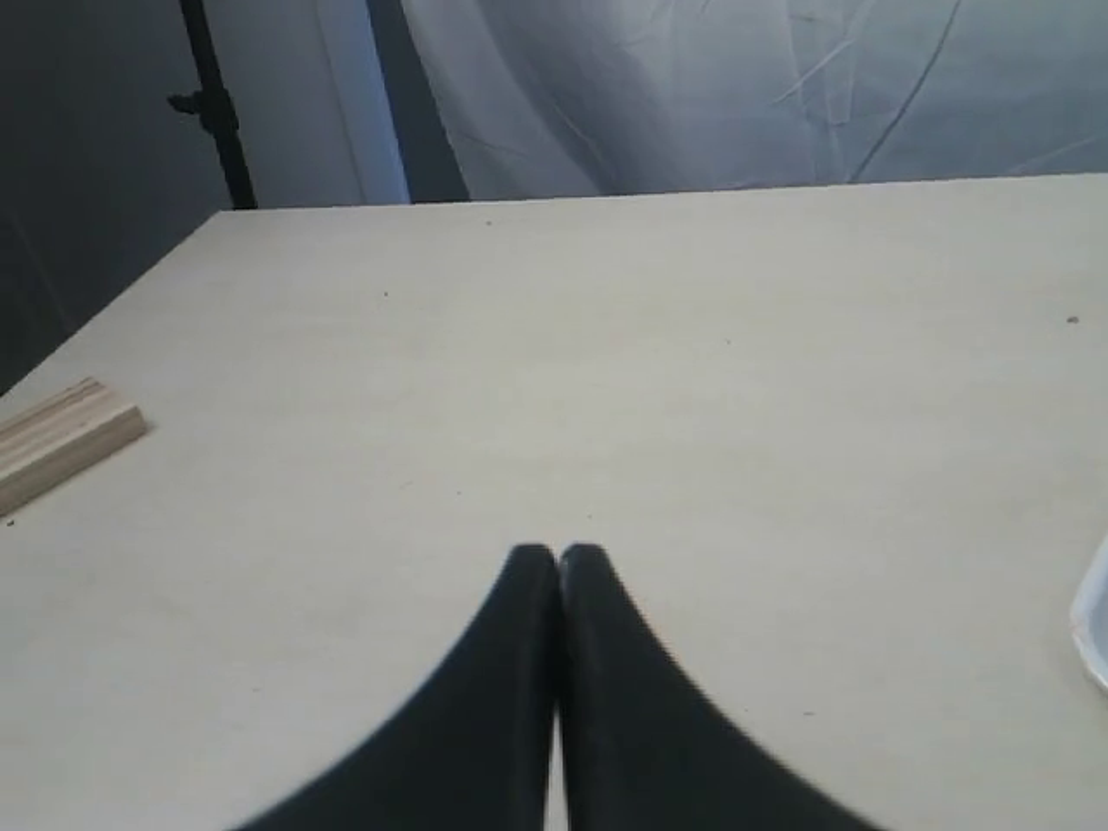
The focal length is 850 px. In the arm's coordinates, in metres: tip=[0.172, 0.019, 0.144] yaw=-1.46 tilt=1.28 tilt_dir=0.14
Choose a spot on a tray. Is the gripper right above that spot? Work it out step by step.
Tray: pixel (1095, 610)
Spot straight below the gripper: below the image
Gap right in the image ≈ 0.169 m
Gap up in the image ≈ 0.110 m
Image right, in the arm's axes = (cos(yaw), sin(yaw)) = (cos(-1.46), sin(-1.46)) = (0.111, -0.994)
Image up, in the arm's axes = (-sin(yaw), cos(yaw)) = (0.994, 0.111)
Move = gap right × image right + gap up × image up = 0.169 × (0.111, -0.994) + 0.110 × (0.994, 0.111) = (0.128, -0.156) m
Goal = tip + move = (0.172, 0.019) + (0.128, -0.156) = (0.300, -0.137) m
Length of the move = √(0.128² + (-0.156)²) = 0.202 m
Lined up (within 0.02 m)? 0.202 ≥ 0.02, so no
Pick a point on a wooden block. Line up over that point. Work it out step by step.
Wooden block: pixel (61, 438)
Spot straight below the gripper: below the image
Gap right in the image ≈ -0.265 m
Gap up in the image ≈ 0.247 m
Image right, in the arm's axes = (cos(yaw), sin(yaw)) = (cos(-1.46), sin(-1.46)) = (0.111, -0.994)
Image up, in the arm's axes = (-sin(yaw), cos(yaw)) = (0.994, 0.111)
Move = gap right × image right + gap up × image up = -0.265 × (0.111, -0.994) + 0.247 × (0.994, 0.111) = (0.216, 0.291) m
Goal = tip + move = (0.172, 0.019) + (0.216, 0.291) = (0.388, 0.310) m
Length of the move = √(0.216² + 0.291²) = 0.362 m
Lined up before moving (within 0.02 m)? 0.362 ≥ 0.02, so no
